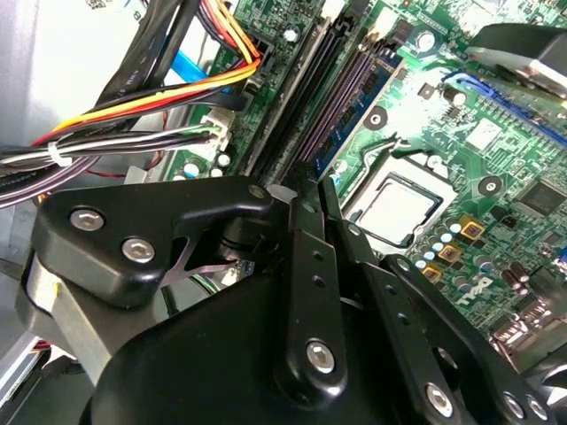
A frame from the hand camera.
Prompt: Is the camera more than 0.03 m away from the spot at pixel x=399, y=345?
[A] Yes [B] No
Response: [A]

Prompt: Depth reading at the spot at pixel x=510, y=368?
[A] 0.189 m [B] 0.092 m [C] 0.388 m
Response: [B]

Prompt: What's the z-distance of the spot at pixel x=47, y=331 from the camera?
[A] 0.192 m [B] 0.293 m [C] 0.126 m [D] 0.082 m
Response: [D]

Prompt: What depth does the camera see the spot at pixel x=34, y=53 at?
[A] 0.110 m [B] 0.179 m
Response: [B]

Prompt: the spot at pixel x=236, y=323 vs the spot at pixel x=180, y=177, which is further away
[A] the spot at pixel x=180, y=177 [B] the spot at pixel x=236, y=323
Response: [A]

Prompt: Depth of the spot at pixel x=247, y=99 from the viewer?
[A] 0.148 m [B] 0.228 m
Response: [A]

